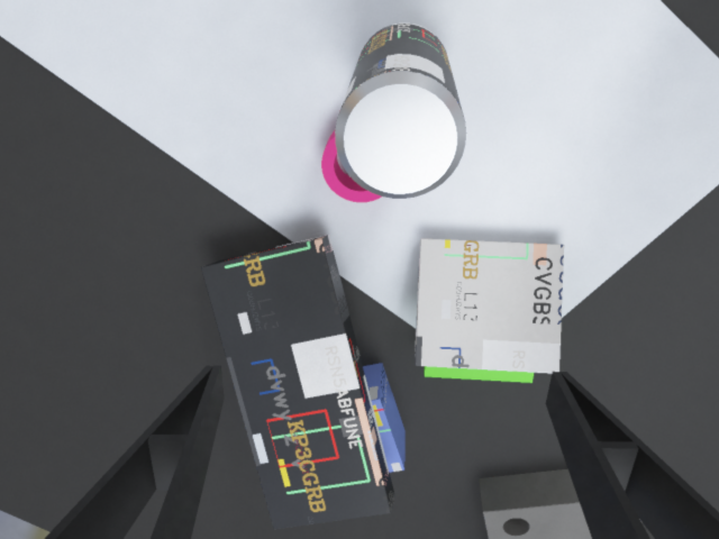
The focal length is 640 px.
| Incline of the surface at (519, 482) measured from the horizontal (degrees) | 90 |
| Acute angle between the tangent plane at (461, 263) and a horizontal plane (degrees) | 30 |
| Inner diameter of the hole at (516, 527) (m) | 0.021 |
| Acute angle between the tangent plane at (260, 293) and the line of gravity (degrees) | 70 |
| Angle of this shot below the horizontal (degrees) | 61 |
